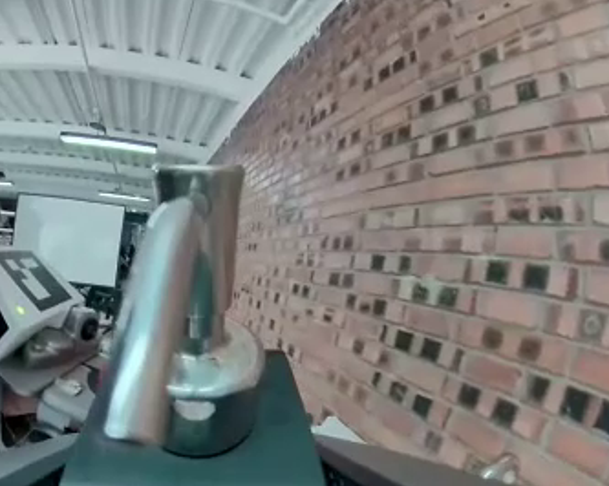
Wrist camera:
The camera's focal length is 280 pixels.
more remote of point (96, 50) and the dispenser at pixel (191, 448)	point (96, 50)
more remote of point (322, 253) and point (81, 262)	point (81, 262)
more remote of point (94, 201) and point (39, 452)	point (94, 201)
more remote of point (255, 218) and point (319, 472)	point (255, 218)
est. distance point (94, 201) to the dispenser at pixel (191, 448) (metres)	3.2
3D distance between point (81, 262) and point (96, 50) (metres)	2.1
line length point (322, 253) to point (319, 472) (metres)	1.0
point (39, 452) / point (255, 218) distance (metres)	1.7
